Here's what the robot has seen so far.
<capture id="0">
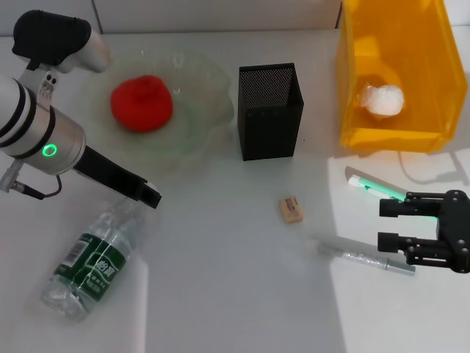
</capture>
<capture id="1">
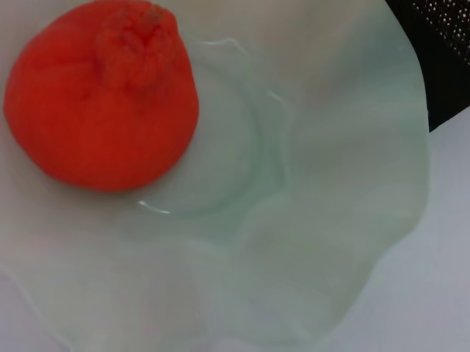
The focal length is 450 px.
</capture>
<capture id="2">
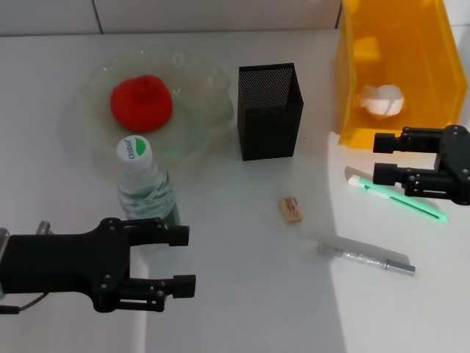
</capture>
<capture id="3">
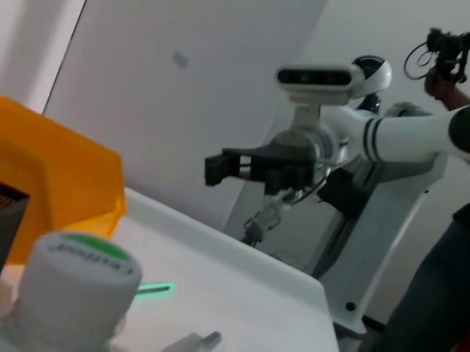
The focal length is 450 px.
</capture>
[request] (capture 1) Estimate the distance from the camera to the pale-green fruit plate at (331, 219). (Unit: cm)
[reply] 23.0 centimetres
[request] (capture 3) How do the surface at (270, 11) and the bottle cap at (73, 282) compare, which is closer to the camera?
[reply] the bottle cap at (73, 282)
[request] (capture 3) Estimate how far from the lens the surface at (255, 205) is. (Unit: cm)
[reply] 239.7 centimetres
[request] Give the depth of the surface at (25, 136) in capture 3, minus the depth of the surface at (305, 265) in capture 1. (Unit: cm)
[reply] 30.5 centimetres
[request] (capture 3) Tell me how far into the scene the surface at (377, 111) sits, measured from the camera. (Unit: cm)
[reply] 202.3 centimetres
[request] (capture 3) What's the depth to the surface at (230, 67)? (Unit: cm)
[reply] 82.1 centimetres
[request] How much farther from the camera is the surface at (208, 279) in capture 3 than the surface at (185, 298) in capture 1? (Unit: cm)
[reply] 39.3 centimetres
